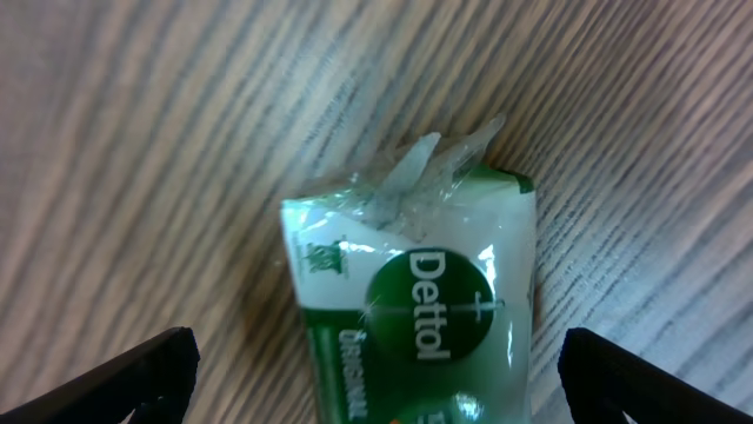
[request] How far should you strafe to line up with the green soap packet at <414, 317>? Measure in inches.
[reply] 0.4 right
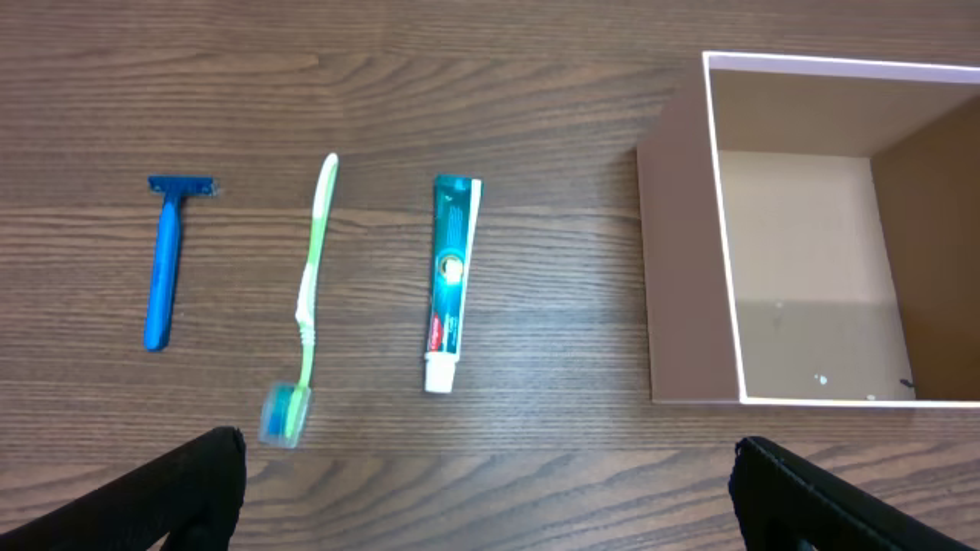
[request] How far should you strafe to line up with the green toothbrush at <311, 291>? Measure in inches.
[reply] 4.5 left
